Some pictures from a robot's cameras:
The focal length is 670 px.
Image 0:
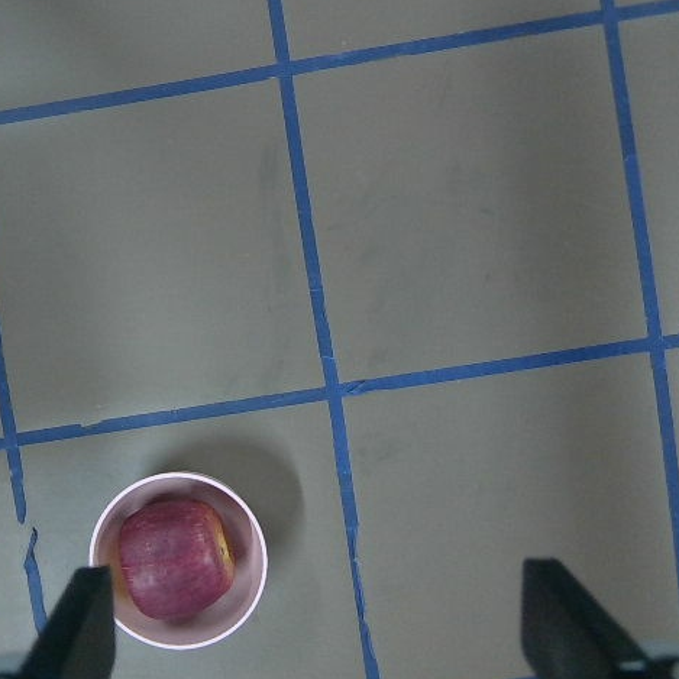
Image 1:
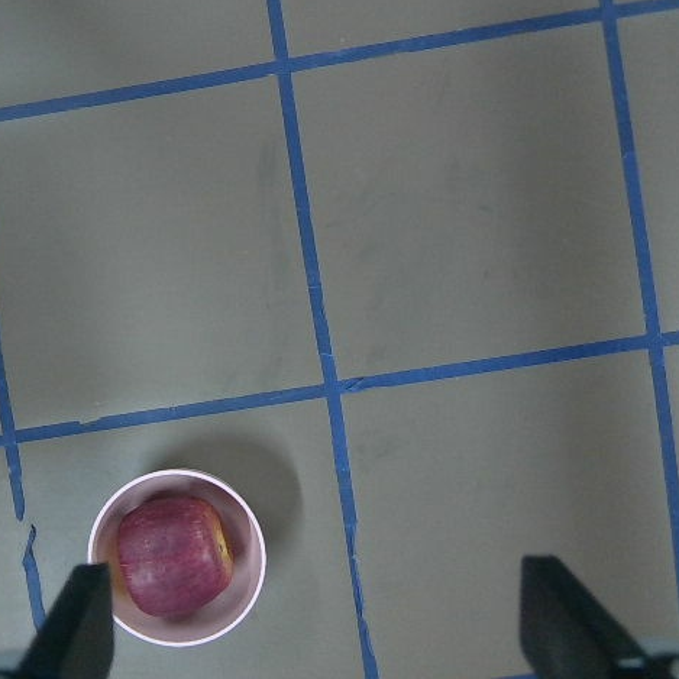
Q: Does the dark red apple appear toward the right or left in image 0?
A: Left.
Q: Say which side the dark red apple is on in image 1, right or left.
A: Left.
